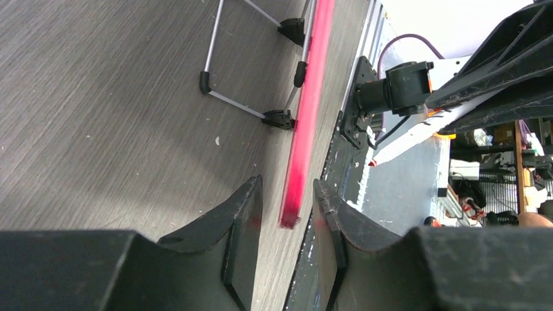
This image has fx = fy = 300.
remaining gripper advance to the white marker at pixel 430,126: 3.7cm
the white marker at pixel 430,126 L/R of the jaws: Right
